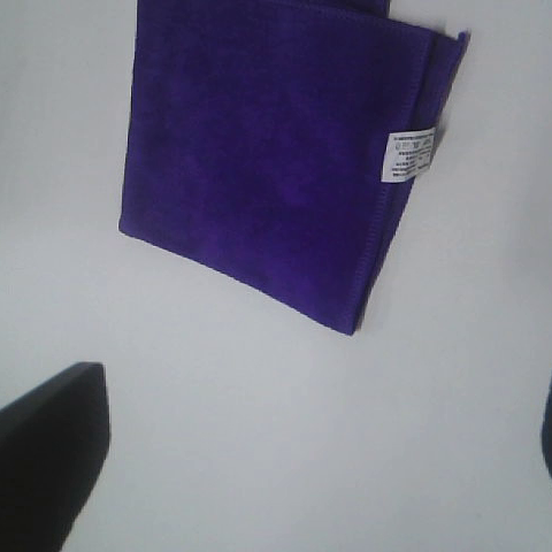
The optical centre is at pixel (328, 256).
I'm trying to figure out where the white label is compared to the tips of the gripper fingers. Can you give me x, y, z in cm? The axes follow the camera: x right, y down, z forward.
[4.0, -8.1, 16.5]

